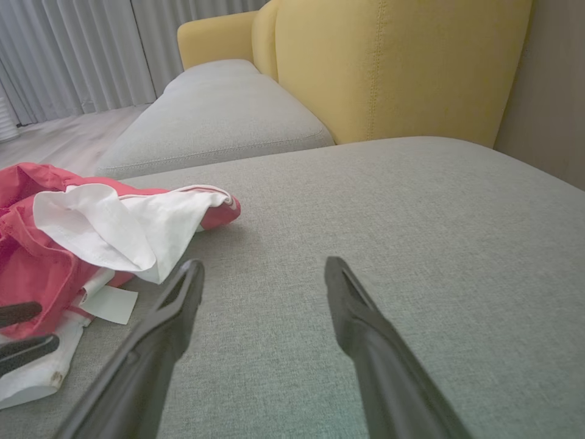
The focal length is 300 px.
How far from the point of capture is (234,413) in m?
0.15

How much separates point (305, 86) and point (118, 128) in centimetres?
217.9

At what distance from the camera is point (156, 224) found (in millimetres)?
211

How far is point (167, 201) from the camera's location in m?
0.23

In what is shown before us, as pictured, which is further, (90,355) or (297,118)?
(297,118)

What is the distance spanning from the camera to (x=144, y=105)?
3370mm

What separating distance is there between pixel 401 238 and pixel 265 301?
0.419 ft

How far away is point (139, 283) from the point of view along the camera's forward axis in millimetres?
219

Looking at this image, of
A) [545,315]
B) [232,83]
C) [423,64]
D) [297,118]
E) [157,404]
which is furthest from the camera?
[232,83]

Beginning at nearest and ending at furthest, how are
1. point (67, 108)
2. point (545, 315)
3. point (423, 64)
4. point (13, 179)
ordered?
1. point (545, 315)
2. point (13, 179)
3. point (423, 64)
4. point (67, 108)

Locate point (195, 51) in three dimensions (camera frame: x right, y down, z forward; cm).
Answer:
(-83.5, -144.0, 259.9)

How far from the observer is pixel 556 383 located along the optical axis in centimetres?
16.1

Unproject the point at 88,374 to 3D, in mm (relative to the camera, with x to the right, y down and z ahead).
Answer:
(-124, 95, 163)

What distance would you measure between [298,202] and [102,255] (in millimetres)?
188

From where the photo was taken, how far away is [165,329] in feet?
0.24

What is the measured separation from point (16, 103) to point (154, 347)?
4581mm

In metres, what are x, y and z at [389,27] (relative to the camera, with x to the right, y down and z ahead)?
(0.162, -0.325, 0.548)

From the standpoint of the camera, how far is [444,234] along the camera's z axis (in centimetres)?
26.3

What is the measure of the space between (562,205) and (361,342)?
0.33 metres

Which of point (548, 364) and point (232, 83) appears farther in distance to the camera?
point (232, 83)

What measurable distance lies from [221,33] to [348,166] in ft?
8.88

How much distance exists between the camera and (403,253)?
0.24 m

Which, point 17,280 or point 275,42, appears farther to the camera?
point 275,42
